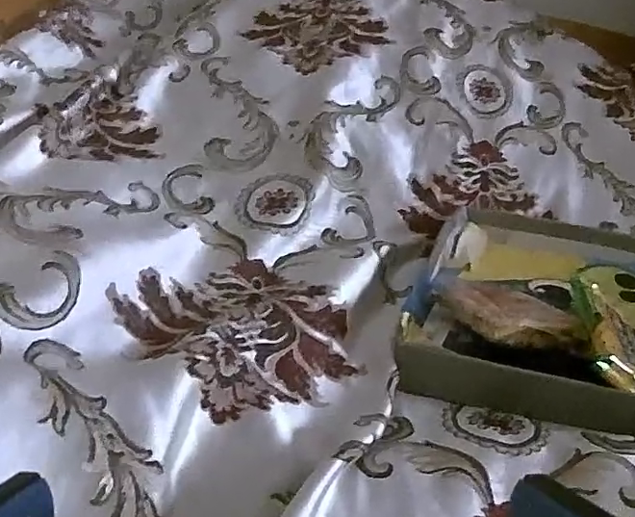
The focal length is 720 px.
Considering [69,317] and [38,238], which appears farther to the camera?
[38,238]

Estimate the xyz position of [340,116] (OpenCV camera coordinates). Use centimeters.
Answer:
(2.3, -14.0, 69.3)

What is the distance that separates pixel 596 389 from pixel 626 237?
0.856 feet

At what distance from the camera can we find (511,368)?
421mm

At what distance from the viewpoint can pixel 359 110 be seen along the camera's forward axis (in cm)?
70.7

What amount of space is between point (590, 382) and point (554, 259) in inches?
8.52

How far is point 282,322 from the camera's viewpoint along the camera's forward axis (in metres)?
0.435

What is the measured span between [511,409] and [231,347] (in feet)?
0.579

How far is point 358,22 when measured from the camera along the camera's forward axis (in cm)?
80.3

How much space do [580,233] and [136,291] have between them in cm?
40.9

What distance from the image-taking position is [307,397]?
394 mm

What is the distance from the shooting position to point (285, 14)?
2.670ft

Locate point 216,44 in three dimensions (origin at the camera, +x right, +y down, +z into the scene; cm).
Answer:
(-10.9, -23.7, 76.2)

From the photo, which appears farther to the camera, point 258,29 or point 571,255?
point 258,29

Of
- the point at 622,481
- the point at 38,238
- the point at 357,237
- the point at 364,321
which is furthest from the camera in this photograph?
the point at 357,237

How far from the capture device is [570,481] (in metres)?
0.358

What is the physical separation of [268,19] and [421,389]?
528 mm

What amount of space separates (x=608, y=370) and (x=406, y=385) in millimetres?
129

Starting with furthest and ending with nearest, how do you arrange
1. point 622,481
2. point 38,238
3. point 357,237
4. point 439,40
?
1. point 439,40
2. point 357,237
3. point 38,238
4. point 622,481

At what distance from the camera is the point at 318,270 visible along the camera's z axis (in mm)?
530

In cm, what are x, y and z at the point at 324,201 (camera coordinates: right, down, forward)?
(0.6, -4.9, 62.2)

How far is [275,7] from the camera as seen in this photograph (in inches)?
32.62

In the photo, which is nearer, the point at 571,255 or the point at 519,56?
the point at 571,255
